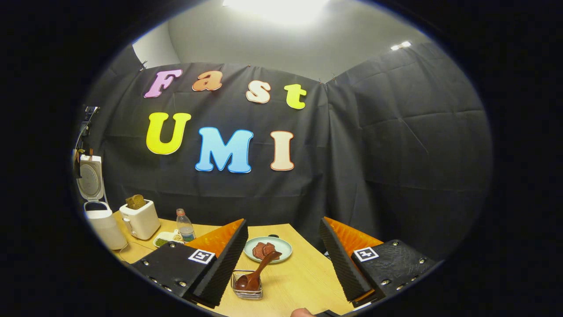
### What's the distance to point (293, 238) from the camera position, in cm? Leave out the unit.
58.7

### Hey, which is nearer the camera, point (380, 149) or point (233, 163)?
point (380, 149)

### how far apart point (256, 140) and point (293, 238)
Measure in cm. Leave out the unit.
66.9

### Depth to point (188, 137), please. Measure in cm. Leave out the unit.
70.8

### Quick one: depth of point (259, 230), in cm? Leave out the unit.
66.2

